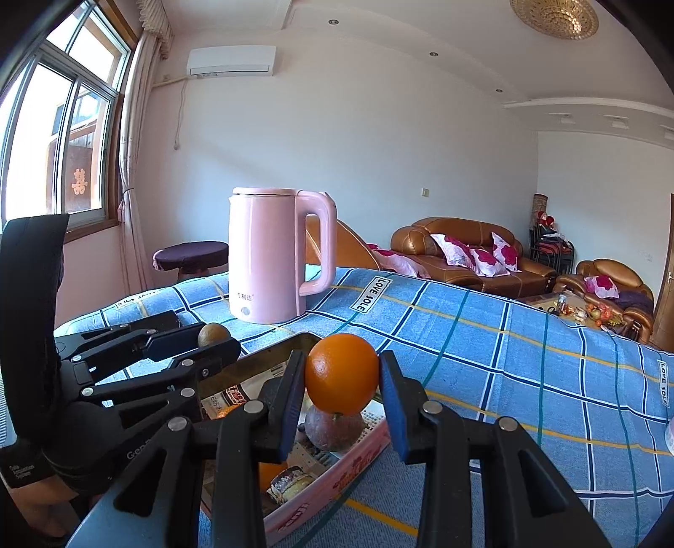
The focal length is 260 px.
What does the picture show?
A gripper holds an orange above a box of fruit on a blue plaid cloth, with a pink kettle and a living room with brown sofas behind.
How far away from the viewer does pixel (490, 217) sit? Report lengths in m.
3.01 m
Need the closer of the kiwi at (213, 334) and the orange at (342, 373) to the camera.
The orange
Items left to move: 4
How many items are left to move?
There are 4 items left to move.
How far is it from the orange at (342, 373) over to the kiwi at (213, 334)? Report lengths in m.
0.11 m
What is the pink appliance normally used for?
Boiling water
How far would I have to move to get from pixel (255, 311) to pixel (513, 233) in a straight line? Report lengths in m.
4.06 m
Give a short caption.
Gripper lifting fruit from a box
